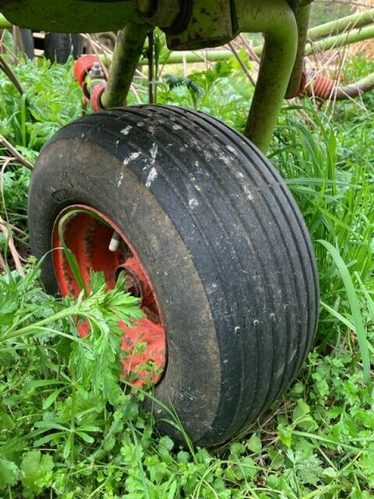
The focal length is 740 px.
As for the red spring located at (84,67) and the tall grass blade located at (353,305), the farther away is the red spring.
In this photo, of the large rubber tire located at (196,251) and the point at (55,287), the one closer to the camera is the large rubber tire located at (196,251).
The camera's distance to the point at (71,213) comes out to 34.0 inches.
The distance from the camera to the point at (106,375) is 28.2 inches.
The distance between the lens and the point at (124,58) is 37.2 inches.
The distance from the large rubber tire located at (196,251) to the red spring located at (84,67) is 22.1 inches.
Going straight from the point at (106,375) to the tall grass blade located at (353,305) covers 12.1 inches.
